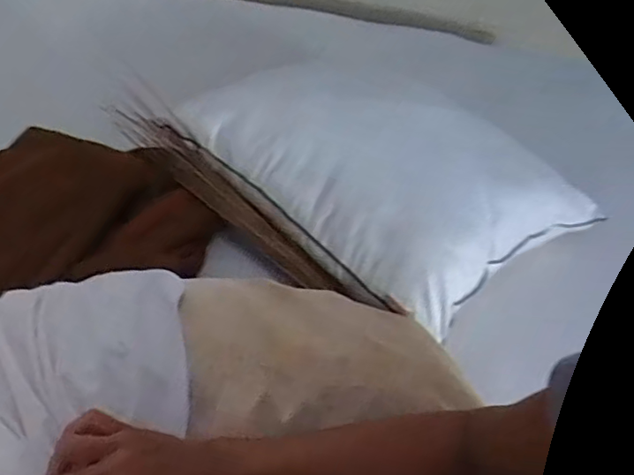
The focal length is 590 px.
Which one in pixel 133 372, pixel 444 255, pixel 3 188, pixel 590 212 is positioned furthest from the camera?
pixel 590 212

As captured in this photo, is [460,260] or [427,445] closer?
[427,445]

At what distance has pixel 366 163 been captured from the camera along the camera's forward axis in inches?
34.92

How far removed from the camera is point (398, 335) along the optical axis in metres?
0.61

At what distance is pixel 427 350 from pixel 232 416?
22.6 cm

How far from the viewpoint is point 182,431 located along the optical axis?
18.34 inches

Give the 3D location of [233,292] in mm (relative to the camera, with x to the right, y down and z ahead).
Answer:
(-82, 54, 583)

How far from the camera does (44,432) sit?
1.393 feet

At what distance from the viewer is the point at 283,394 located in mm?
509

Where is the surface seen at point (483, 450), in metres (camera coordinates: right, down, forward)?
(0.132, 0.170, 0.472)

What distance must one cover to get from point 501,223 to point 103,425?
1.817 ft

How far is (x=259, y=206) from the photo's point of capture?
32.87 inches

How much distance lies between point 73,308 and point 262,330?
165mm

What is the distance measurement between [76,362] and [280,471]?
0.597 feet

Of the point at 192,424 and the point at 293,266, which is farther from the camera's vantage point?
the point at 293,266

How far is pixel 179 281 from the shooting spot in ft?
1.90

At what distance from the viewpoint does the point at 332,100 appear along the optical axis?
91.6cm

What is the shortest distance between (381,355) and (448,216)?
0.25 meters

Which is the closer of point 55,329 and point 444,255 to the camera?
point 55,329

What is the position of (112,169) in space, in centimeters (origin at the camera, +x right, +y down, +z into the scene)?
(-29.7, -9.8, 86.1)

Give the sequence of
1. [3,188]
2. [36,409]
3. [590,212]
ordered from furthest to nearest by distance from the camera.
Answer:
[590,212] → [3,188] → [36,409]

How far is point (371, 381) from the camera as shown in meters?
0.54

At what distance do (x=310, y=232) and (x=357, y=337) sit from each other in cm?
22.7
